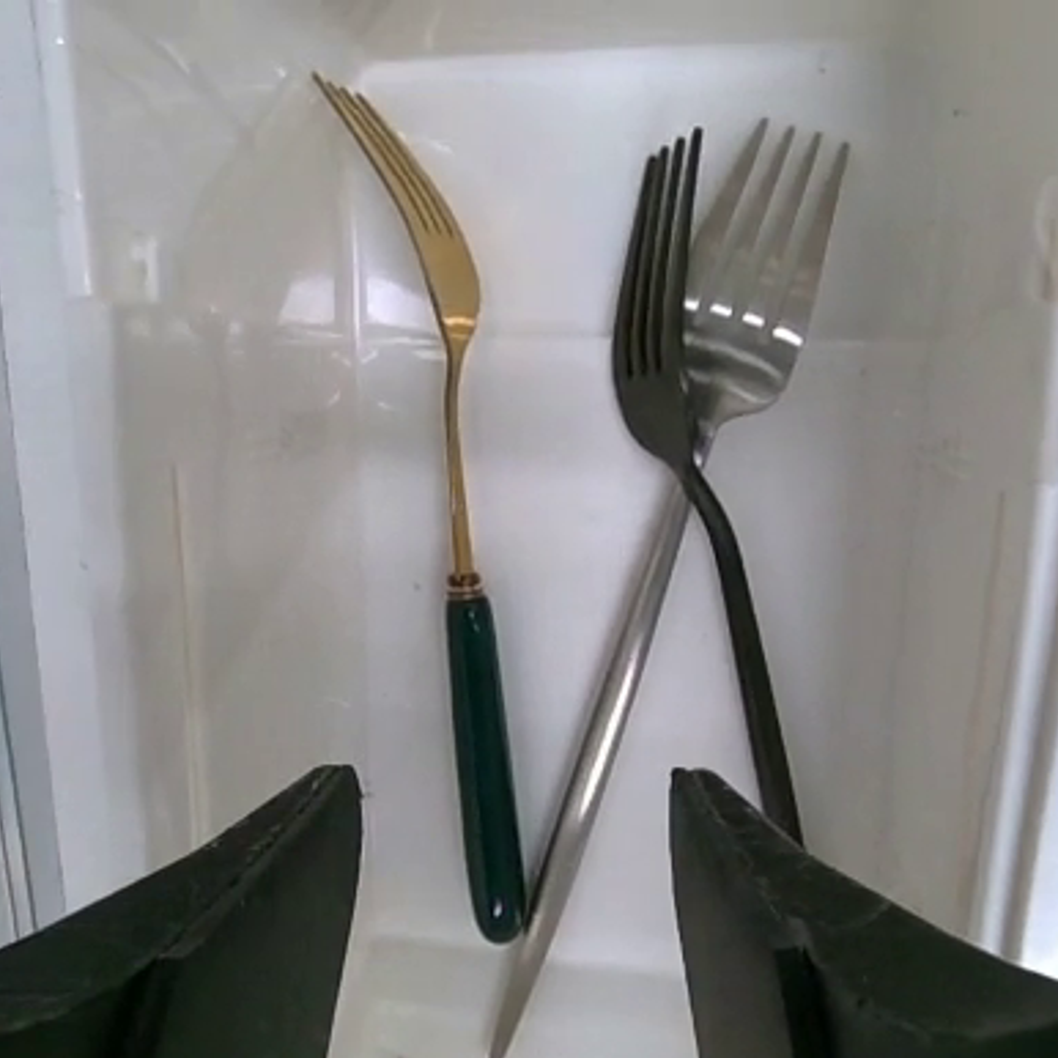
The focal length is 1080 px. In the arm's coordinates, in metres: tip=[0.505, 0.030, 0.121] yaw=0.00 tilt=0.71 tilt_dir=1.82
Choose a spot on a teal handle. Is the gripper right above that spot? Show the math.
Teal handle: at (475, 672)
Going straight down, the gripper lands at: (610, 660)
Error right in the picture ≈ -0.029 m
Error up in the picture ≈ -0.002 m
Picture right, in the arm's axes = (cos(yaw), sin(yaw)) = (cos(0.00), sin(0.00)) = (1.000, 0.000)
Picture up, in the arm's axes = (-sin(yaw), cos(yaw)) = (0.000, 1.000)
Move = error right × picture right + error up × picture up = -0.029 × (1.000, 0.000) + (-0.002) × (0.000, 1.000) = (-0.029, -0.002) m
Target = tip + move = (0.505, 0.030) + (-0.029, -0.002) = (0.476, 0.028) m
Length of the move = √((-0.029)² + (-0.002)²) = 0.029 m
Lined up (within 0.02 m)? 0.029 ≥ 0.02, so no
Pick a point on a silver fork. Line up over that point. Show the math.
Silver fork: at (763, 245)
Going straight down, the gripper lands at: (610, 660)
Error right in the picture ≈ 0.031 m
Error up in the picture ≈ 0.086 m
Picture right, in the arm's axes = (cos(yaw), sin(yaw)) = (cos(0.00), sin(0.00)) = (1.000, 0.000)
Picture up, in the arm's axes = (-sin(yaw), cos(yaw)) = (0.000, 1.000)
Move = error right × picture right + error up × picture up = 0.031 × (1.000, 0.000) + 0.086 × (0.000, 1.000) = (0.031, 0.086) m
Target = tip + move = (0.505, 0.030) + (0.031, 0.086) = (0.536, 0.116) m
Length of the move = √(0.031² + 0.086²) = 0.091 m
Lined up before the move (within 0.02 m)? 0.091 ≥ 0.02, so no
